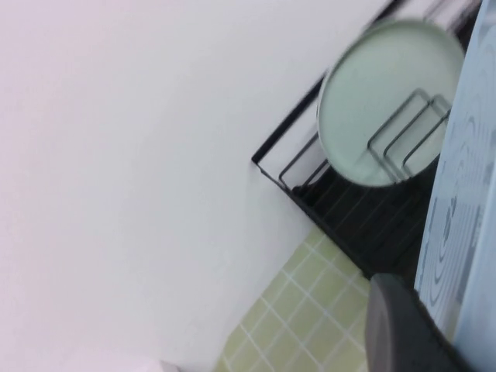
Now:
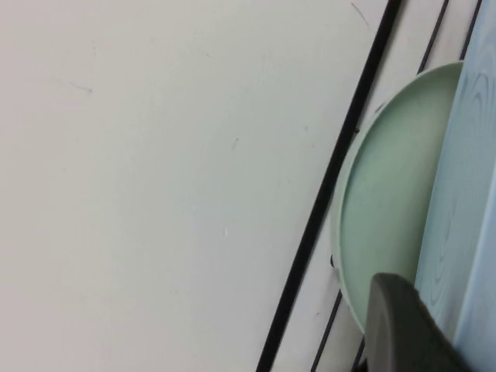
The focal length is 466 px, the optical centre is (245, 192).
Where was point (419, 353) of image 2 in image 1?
on the gripper
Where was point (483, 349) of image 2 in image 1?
on the gripper
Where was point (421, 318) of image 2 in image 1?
on the gripper
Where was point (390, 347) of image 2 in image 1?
on the gripper
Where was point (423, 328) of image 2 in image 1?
on the gripper
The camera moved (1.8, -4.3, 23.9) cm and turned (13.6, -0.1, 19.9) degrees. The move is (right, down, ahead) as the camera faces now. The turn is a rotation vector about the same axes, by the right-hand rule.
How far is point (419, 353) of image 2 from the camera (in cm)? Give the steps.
Match in image 1: it moves with the camera, so can't triangulate
Depth by eye: about 7.8 cm
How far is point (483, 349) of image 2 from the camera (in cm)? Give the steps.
Match in image 1: it moves with the camera, so can't triangulate
Depth by eye: about 9.6 cm
